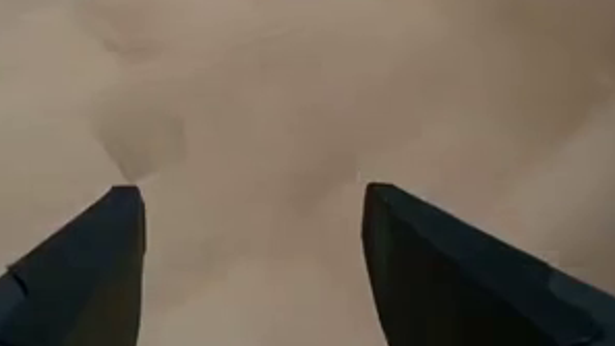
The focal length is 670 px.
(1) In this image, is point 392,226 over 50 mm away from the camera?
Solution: Yep.
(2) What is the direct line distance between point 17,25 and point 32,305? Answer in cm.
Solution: 22.3 cm.
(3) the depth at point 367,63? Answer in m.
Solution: 0.324 m.
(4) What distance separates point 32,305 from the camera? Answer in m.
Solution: 0.064 m.
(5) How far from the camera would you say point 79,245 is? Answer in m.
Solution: 0.079 m.
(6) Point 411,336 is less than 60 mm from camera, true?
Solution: Nope.
